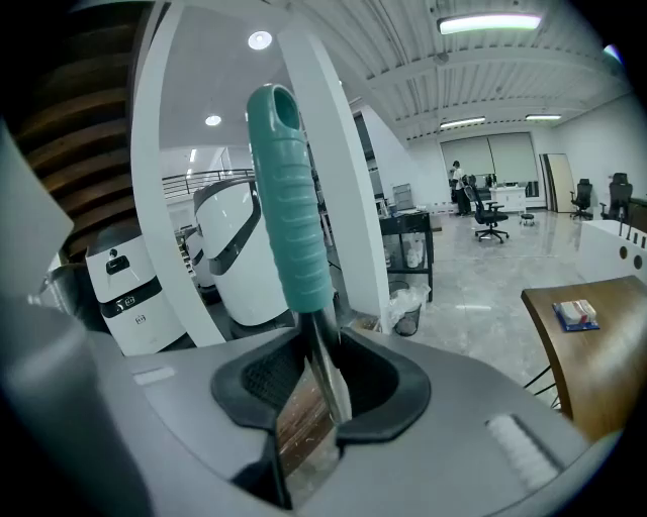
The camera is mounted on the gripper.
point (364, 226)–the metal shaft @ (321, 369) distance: 30.7 inches
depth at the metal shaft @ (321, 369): 3.5 inches
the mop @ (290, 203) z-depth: 2.6 inches
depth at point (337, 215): 35.0 inches
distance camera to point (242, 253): 28.1 inches
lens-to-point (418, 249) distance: 52.0 inches
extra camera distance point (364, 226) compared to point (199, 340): 17.2 inches
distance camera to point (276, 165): 2.5 inches
